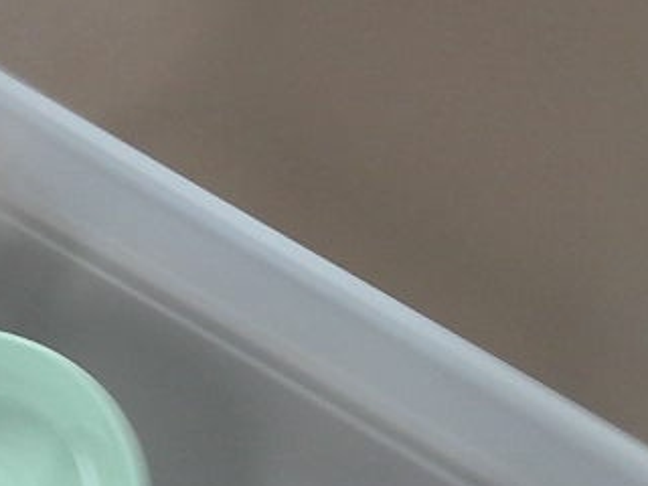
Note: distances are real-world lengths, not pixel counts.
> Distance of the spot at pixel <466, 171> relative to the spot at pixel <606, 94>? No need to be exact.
About 7 centimeters
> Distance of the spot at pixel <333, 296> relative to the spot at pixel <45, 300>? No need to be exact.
About 12 centimeters
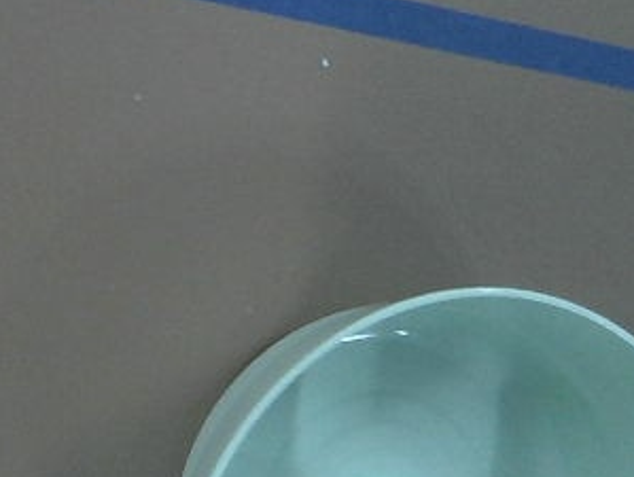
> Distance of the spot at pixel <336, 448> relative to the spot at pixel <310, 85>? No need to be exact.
About 8 centimeters
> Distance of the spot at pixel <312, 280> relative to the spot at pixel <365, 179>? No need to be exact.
About 3 centimeters
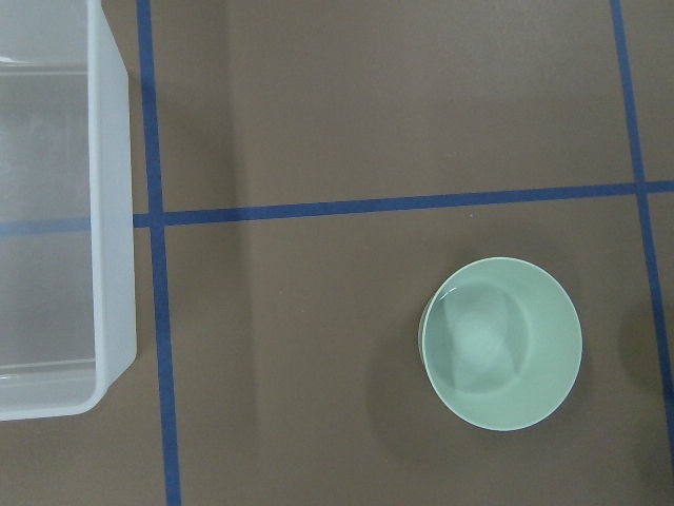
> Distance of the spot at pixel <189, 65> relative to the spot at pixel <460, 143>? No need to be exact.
About 22 centimeters
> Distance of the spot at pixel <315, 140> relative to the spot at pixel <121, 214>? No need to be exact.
About 15 centimeters
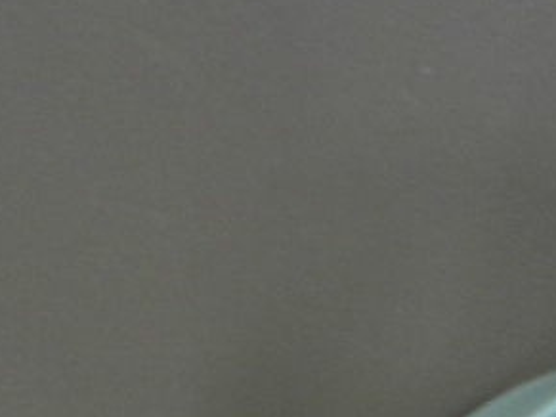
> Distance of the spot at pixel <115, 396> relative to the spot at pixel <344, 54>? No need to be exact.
About 7 centimeters
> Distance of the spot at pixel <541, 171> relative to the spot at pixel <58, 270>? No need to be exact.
About 8 centimeters
